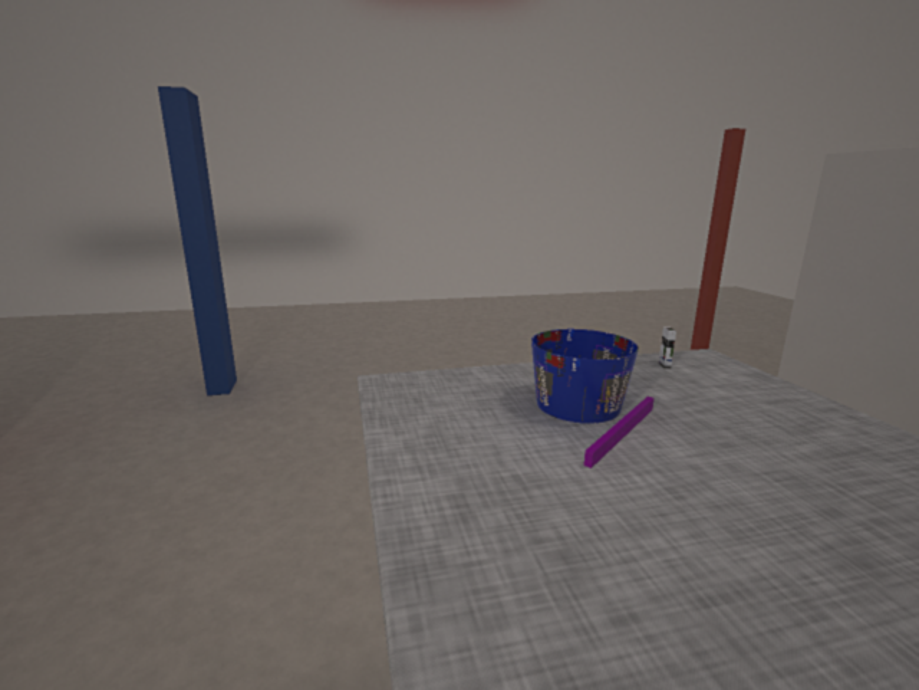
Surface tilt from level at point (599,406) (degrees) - 82°
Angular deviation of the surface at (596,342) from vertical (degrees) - 8°
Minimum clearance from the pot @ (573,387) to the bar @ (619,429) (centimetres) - 1.5 centimetres
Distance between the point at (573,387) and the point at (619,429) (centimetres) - 6.8 centimetres
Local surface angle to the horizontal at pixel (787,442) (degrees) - 0°
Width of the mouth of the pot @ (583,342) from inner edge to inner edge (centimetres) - 12.5 centimetres
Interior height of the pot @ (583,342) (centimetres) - 8.1 centimetres
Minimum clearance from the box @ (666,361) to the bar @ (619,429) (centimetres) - 16.7 centimetres
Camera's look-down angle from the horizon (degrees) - 17°
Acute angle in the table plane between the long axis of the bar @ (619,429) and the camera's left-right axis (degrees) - 51°
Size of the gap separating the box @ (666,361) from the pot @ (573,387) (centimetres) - 15.2 centimetres
